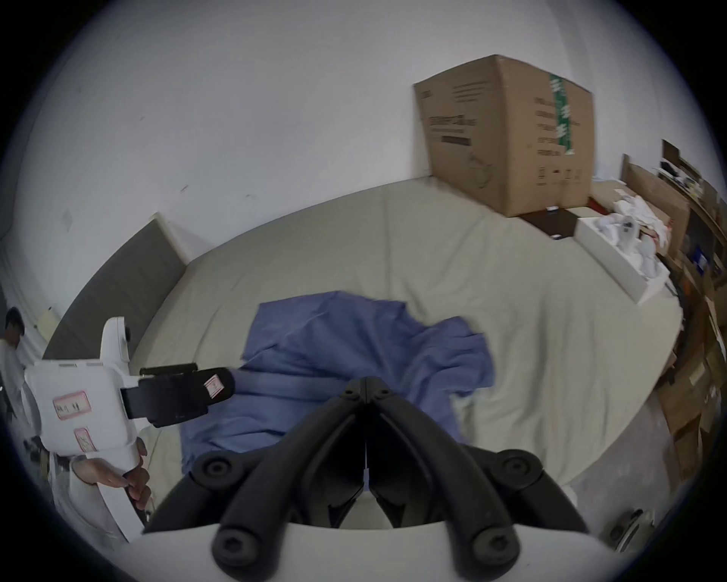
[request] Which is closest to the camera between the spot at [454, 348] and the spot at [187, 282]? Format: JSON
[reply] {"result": "spot at [454, 348]"}
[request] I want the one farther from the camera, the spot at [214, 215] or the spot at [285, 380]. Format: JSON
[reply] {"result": "spot at [214, 215]"}
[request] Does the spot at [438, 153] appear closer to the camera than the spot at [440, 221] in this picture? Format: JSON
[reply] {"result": false}
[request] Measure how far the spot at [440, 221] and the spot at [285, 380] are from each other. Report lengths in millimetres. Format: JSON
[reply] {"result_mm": 563}
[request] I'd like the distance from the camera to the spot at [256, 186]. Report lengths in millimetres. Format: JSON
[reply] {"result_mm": 893}
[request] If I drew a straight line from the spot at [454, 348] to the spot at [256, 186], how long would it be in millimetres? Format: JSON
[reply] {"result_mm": 1076}
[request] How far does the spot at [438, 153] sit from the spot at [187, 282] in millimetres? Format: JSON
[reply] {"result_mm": 1304}
